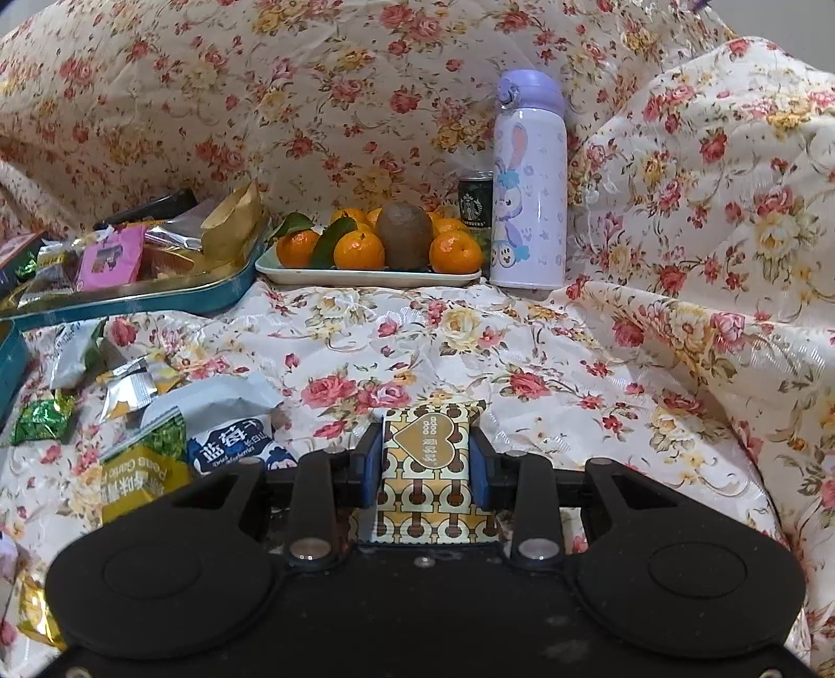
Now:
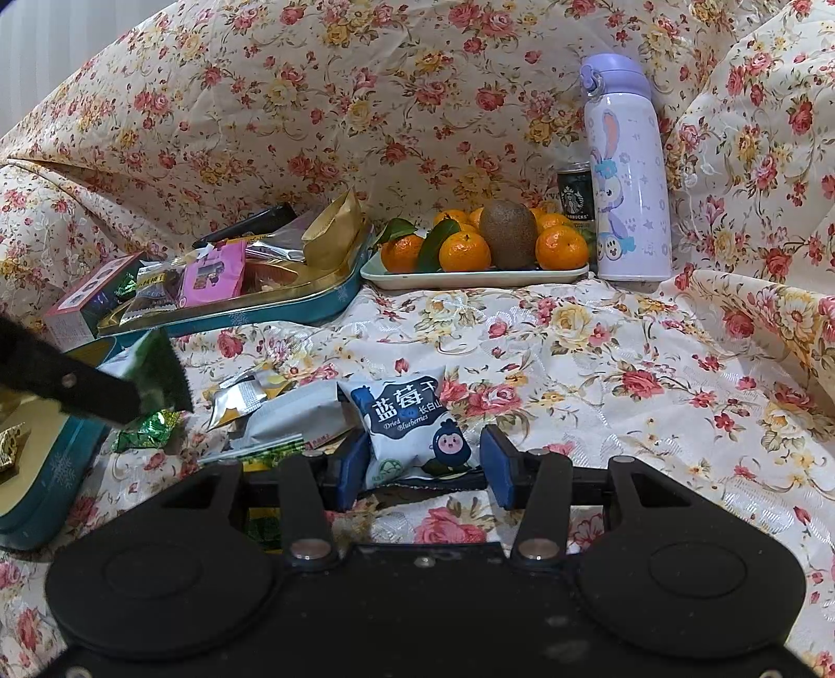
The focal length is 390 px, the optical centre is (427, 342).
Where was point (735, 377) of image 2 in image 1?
[623, 383]
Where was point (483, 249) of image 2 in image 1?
[378, 249]
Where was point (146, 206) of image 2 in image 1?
[53, 182]
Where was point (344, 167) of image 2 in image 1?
[250, 156]
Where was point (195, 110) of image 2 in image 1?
[115, 84]
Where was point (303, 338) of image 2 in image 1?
[196, 329]
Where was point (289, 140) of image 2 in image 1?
[200, 124]
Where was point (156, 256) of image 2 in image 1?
[57, 236]
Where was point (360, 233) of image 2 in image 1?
[258, 225]
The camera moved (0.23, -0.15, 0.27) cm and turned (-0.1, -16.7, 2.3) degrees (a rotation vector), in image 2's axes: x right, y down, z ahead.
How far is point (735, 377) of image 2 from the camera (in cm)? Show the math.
Same point in image 1: (623, 383)
Lens distortion: too large to triangulate
Estimated depth ≈ 16.9 cm
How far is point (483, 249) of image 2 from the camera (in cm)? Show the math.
Same point in image 1: (378, 249)
Lens distortion: small
Corrected for the turn = (378, 249) rotated by (0.1, 16.7, -2.3) degrees = (489, 248)
Shift in x = 489 - 483 = 6 px, too small to triangulate
Estimated depth ≈ 29.3 cm
